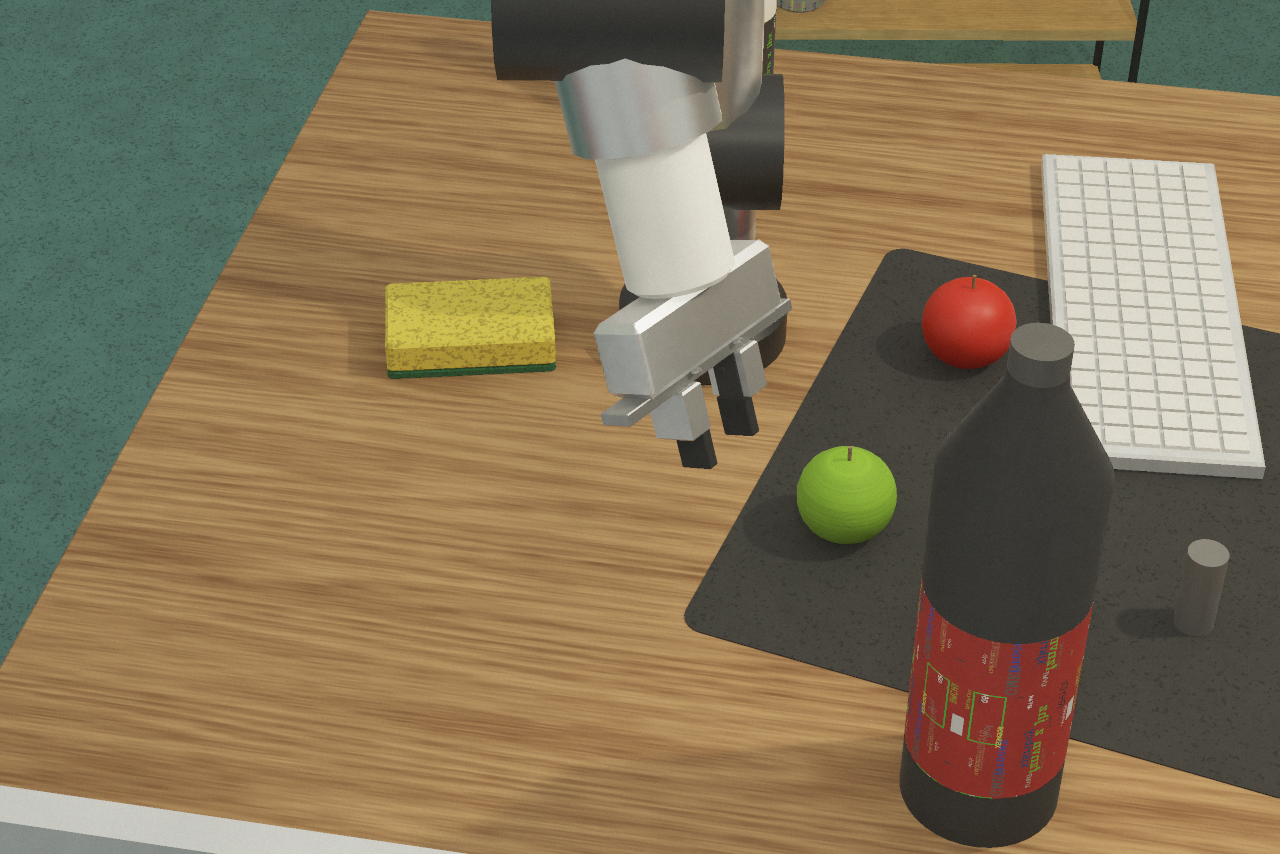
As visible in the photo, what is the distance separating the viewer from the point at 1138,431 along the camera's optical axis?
1.484 meters

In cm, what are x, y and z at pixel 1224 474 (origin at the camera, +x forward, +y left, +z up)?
(147.1, -37.7, -3.1)

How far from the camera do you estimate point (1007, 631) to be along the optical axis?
1.134 meters

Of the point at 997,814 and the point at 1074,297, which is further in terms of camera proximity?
the point at 1074,297

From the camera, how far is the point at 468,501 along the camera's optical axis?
145.6cm

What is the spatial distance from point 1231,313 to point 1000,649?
0.538 meters

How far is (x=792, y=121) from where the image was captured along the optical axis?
1810mm

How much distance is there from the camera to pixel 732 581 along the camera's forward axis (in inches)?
55.02

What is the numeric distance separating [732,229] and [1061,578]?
1.501 ft

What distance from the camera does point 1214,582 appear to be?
4.379 feet

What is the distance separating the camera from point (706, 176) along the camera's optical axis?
0.991 meters

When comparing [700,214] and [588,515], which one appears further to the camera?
[588,515]

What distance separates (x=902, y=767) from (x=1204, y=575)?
0.223 metres

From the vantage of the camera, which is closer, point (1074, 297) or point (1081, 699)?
point (1081, 699)

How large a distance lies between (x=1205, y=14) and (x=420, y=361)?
2459 millimetres

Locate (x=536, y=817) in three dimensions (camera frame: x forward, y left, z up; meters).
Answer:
(1.253, 0.057, -0.214)

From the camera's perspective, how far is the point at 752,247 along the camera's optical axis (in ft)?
3.433
